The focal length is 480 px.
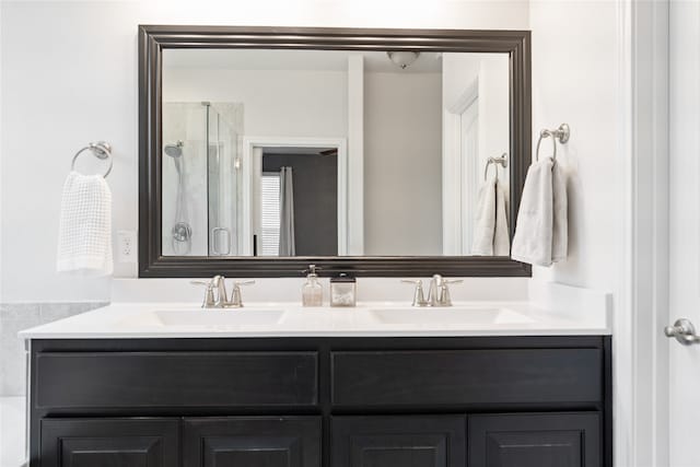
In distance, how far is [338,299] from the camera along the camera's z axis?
1.71 metres

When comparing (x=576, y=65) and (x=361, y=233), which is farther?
(x=361, y=233)

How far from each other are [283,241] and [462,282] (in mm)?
692

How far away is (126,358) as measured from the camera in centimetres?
125

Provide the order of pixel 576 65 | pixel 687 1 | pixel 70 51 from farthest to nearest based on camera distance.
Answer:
1. pixel 70 51
2. pixel 576 65
3. pixel 687 1

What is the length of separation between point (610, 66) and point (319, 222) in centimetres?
105

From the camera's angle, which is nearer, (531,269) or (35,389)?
(35,389)

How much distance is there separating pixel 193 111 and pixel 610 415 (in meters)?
1.68

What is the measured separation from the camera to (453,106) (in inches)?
72.7

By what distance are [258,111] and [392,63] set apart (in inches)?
21.2

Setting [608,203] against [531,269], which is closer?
[608,203]

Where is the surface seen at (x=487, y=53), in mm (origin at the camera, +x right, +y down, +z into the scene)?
(526, -692, 1854)

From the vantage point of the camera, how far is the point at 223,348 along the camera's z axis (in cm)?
127

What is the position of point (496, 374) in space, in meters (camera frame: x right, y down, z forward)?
(0.39, 0.37, 1.29)

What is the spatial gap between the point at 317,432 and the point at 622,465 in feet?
2.66

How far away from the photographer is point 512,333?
1.29 metres

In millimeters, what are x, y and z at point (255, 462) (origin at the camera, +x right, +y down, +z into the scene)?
(-247, 597, 1264)

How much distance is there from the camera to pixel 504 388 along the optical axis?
4.21ft

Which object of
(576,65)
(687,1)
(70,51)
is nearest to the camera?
(687,1)

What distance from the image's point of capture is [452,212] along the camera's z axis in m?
1.85

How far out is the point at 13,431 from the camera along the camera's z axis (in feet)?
4.92

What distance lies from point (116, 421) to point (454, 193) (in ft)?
4.37

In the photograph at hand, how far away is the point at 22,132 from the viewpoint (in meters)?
1.77
